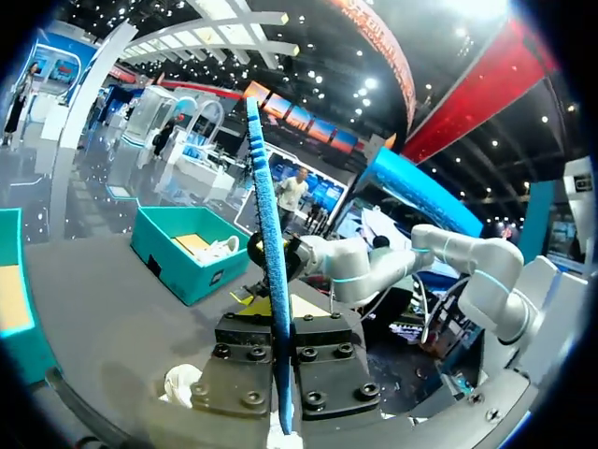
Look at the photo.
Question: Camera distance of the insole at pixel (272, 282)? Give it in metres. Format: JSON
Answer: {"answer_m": 0.081}

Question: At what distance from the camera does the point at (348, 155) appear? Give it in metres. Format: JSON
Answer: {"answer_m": 6.071}

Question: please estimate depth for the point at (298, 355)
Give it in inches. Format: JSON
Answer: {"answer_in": 2.5}

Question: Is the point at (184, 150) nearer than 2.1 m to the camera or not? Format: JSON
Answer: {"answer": false}

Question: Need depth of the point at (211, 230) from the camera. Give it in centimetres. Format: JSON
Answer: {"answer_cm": 81.0}

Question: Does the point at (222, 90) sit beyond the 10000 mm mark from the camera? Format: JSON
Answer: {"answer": false}

